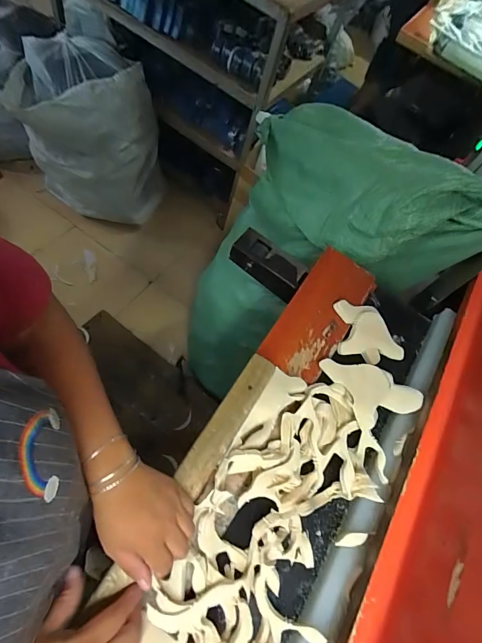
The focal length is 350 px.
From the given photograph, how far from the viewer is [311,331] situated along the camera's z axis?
0.609m

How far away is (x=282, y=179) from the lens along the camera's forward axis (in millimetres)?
952

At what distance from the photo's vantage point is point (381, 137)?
86.4 cm

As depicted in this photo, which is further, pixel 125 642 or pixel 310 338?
pixel 310 338

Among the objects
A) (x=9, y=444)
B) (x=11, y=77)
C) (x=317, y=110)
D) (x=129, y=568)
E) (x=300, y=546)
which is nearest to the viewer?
(x=9, y=444)

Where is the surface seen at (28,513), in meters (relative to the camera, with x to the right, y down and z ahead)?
(-0.138, 0.125, 0.220)

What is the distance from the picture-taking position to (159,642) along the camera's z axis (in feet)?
1.163

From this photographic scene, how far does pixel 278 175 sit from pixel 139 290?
1.009 meters

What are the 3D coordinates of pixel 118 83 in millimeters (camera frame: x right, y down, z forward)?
(-470, -907, 1407)

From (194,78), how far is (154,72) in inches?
7.53

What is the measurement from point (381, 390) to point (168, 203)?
1.623 meters

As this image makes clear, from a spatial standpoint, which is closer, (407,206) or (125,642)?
(125,642)

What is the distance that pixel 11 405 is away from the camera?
0.223 metres

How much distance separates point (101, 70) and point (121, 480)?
5.139 feet

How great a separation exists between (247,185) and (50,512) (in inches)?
55.51

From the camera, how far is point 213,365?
4.443 ft

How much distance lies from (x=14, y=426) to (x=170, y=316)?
1.510 metres

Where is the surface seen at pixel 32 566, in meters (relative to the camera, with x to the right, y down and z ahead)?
(-0.142, 0.168, 0.230)

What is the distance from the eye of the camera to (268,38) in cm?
139.7

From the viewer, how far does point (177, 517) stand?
371 mm

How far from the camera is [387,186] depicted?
2.254 ft

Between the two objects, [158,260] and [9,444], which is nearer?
[9,444]

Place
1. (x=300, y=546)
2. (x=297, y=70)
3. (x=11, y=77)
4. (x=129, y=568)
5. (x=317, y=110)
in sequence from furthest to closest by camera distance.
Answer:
(x=297, y=70) → (x=11, y=77) → (x=317, y=110) → (x=300, y=546) → (x=129, y=568)
